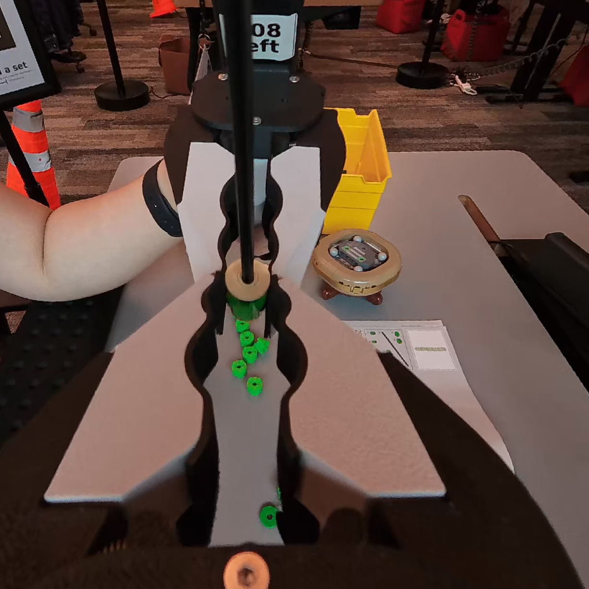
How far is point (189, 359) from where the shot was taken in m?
0.091

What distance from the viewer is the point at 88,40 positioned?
12.218 ft

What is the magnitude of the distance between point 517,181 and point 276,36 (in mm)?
633

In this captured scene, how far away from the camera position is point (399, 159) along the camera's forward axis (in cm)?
75.3

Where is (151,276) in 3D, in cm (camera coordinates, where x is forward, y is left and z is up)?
(49.5, 19.2, 2.2)

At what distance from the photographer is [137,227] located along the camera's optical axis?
36.5cm

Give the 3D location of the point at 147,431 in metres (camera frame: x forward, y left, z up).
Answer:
(0.071, 0.029, -0.027)

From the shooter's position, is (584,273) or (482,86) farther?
(482,86)

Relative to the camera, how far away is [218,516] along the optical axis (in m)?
0.303

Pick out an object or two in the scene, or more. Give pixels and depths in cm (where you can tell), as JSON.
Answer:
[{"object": "long black rod", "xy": [237, 72], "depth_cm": 6.9}, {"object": "instruction booklet", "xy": [411, 346], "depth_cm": 44.1}, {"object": "tan ring", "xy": [246, 281]}, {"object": "black box", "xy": [576, 281], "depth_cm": 47.9}]

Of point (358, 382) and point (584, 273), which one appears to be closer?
point (358, 382)

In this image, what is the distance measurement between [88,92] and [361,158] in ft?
9.668

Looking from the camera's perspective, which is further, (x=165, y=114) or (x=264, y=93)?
(x=165, y=114)

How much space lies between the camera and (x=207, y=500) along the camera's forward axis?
0.307m

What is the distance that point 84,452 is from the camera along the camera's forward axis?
0.066 meters

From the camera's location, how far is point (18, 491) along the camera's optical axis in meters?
0.058

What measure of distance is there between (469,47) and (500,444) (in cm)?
388.1

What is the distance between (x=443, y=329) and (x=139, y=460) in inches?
17.41
